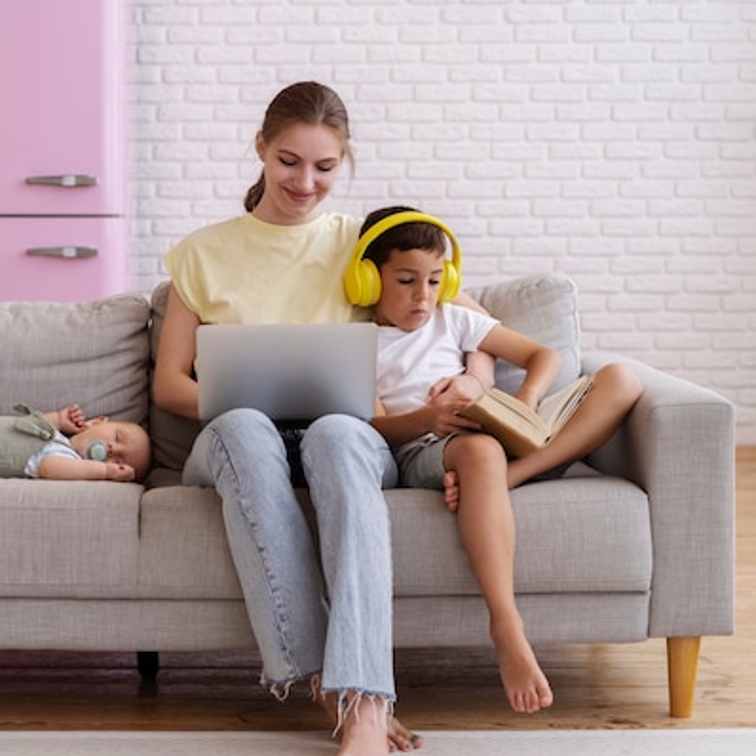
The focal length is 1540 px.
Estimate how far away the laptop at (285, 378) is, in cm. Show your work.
Edge pixels: (195, 371), (375, 369)
Actual size ≈ 31.2 cm
Size in the image = √((375 - 195)² + (371 - 369)²) = 180 px
Depth = focal length · actual size / size in the image = 1540 · 31.2 / 180 = 266.9 cm
